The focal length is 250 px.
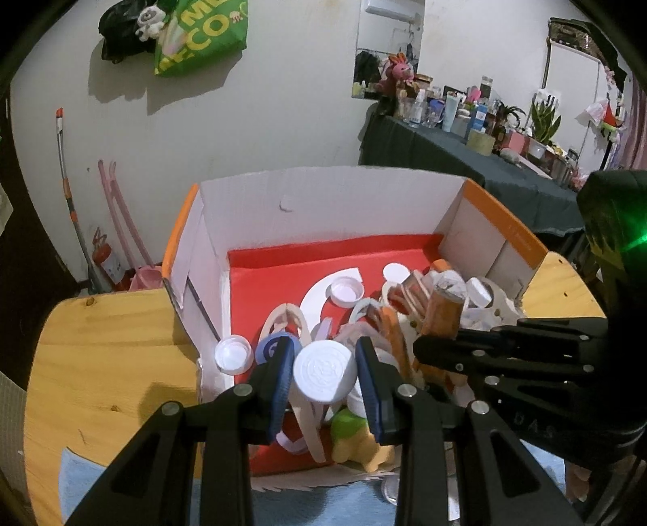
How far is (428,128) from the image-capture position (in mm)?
752

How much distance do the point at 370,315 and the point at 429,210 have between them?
0.138 metres

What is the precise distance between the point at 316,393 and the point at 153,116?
1.095 m

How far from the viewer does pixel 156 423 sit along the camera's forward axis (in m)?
0.054

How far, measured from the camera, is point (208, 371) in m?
0.153

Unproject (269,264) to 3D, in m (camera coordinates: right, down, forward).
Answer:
(-0.057, -0.018, 0.254)

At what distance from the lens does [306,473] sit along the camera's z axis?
0.127 meters

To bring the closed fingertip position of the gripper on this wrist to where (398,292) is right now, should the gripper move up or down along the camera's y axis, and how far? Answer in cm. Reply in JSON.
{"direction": "up", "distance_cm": 2.4}

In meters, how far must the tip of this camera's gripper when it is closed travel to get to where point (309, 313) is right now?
0.096

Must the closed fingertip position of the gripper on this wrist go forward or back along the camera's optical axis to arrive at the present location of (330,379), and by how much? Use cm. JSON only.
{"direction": "back", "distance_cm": 2.4}

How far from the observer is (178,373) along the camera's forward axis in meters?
0.181

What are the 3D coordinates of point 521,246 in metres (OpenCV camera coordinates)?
(0.178, -0.031, 0.171)

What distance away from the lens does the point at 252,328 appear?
0.212 m

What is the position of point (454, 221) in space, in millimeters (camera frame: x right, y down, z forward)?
(159, -72, 266)

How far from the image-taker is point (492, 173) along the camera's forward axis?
48.2cm

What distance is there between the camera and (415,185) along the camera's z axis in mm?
227

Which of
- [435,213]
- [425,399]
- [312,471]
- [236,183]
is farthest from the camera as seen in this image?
[435,213]

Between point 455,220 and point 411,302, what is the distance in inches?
5.43

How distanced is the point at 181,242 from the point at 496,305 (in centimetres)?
25.7

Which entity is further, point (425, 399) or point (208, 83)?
point (208, 83)

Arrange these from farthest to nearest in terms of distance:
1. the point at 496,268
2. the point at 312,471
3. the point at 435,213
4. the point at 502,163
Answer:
1. the point at 502,163
2. the point at 435,213
3. the point at 496,268
4. the point at 312,471

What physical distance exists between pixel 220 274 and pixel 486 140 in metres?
0.849

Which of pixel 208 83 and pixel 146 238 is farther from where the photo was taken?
pixel 146 238

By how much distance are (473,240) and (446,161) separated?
0.448 m

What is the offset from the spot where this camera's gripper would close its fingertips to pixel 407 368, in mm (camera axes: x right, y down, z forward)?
(64, 32, 44)

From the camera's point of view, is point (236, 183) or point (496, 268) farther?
point (496, 268)

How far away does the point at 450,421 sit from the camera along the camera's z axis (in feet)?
0.210
